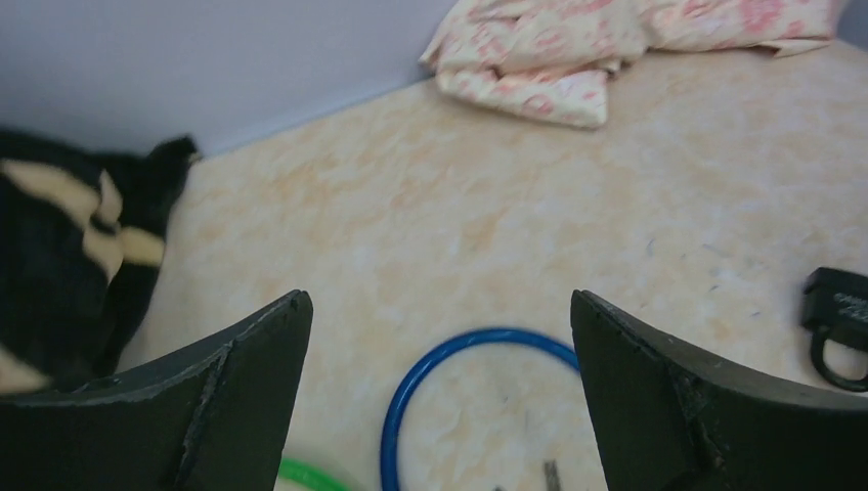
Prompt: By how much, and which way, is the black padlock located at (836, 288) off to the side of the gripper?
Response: 29.3 centimeters to the right

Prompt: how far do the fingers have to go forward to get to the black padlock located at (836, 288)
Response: 10.3 centimeters

